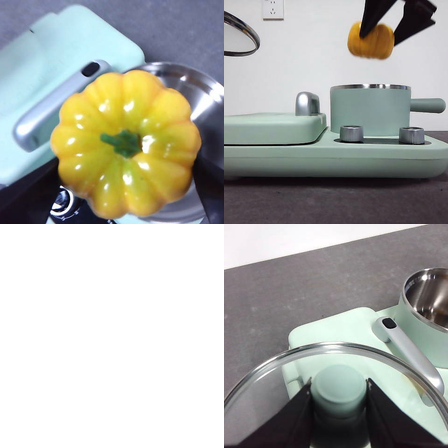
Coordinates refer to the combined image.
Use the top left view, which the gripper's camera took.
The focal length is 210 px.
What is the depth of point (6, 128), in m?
0.263
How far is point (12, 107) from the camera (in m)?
0.273
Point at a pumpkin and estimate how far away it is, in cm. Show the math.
Pixel: (125, 142)
Opposite edges: (101, 75), (150, 214)
Apparent span = √((150 - 101)² + (214 - 75)²) = 147 px
Real span ≈ 7.2 cm
Distance = focal length × real span / apparent span = 210 × 7.2 / 147 = 10.3 cm
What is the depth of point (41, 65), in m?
0.298
